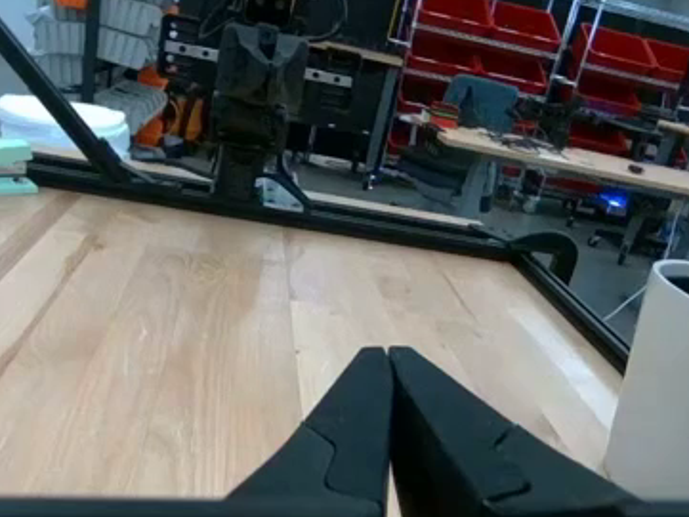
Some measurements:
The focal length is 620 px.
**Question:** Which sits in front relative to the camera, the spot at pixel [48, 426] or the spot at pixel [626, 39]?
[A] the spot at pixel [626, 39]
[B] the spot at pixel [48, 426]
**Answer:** B

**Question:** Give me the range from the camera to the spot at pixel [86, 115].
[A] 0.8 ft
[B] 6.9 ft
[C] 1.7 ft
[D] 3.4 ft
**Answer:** B

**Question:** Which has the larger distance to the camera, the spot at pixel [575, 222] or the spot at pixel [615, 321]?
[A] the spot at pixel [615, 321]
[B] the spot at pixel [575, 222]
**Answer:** B

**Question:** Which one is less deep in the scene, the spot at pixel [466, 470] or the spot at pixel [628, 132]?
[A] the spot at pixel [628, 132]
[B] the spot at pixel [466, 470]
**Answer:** B

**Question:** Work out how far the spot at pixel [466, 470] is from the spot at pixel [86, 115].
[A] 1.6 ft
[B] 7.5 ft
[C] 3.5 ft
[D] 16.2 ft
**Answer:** B

